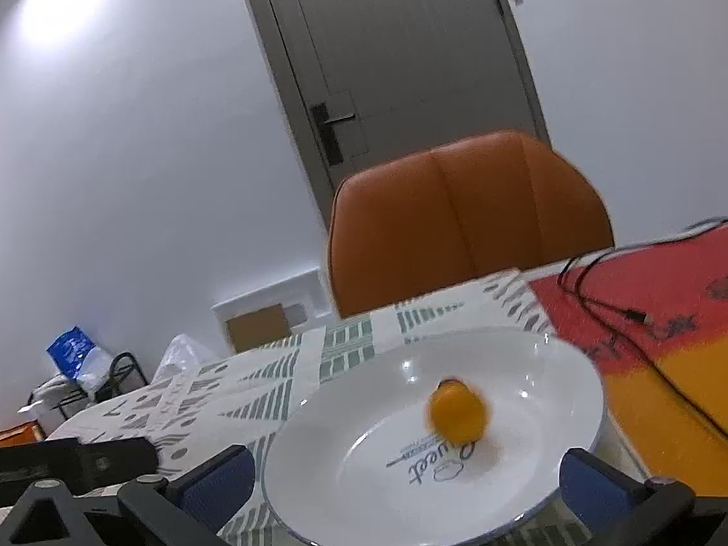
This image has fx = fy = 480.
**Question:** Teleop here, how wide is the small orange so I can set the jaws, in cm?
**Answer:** Roughly 4.0 centimetres.

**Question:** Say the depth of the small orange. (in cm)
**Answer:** Roughly 27.7 centimetres.

